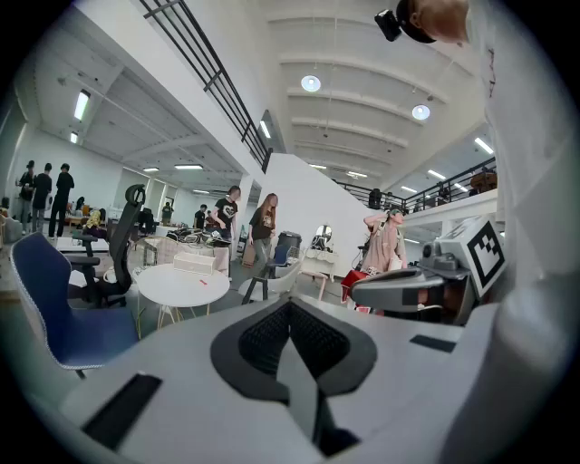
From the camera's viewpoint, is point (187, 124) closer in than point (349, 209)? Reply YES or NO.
YES.
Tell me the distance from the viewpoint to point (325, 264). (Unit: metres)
Around 3.68 m.
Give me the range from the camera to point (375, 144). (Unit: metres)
Around 5.12 m.
